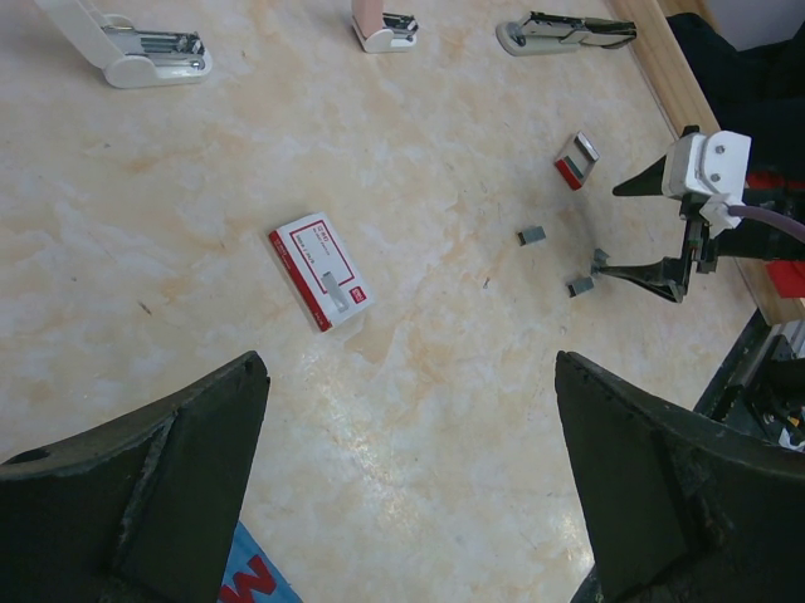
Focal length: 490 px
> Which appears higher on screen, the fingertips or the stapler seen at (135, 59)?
the stapler seen at (135, 59)
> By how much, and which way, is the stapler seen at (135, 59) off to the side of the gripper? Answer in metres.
left by 0.149
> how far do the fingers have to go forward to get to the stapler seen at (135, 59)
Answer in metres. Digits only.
0.184
